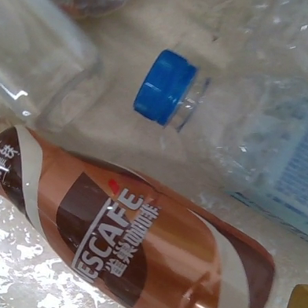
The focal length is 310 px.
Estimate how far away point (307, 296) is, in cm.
8.4
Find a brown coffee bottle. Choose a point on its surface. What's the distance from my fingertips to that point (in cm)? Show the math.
Where the fingertips would meet: at (130, 298), depth ≈ 9.4 cm
Brown coffee bottle: at (138, 260), depth ≈ 12.1 cm
Ahead = object depth - fingertip depth = 12.1 - 9.4 = 2.7 cm
Right of the fingertips ≈ 0.3 cm
Down from the fingertips ≈ -0.5 cm
Distance = sqrt(ahead^2 + right^2 + down^2) = sqrt(2.7^2 + 0.3^2 + (-0.5)^2) = 2.8 cm
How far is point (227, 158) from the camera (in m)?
0.130
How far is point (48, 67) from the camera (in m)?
0.125
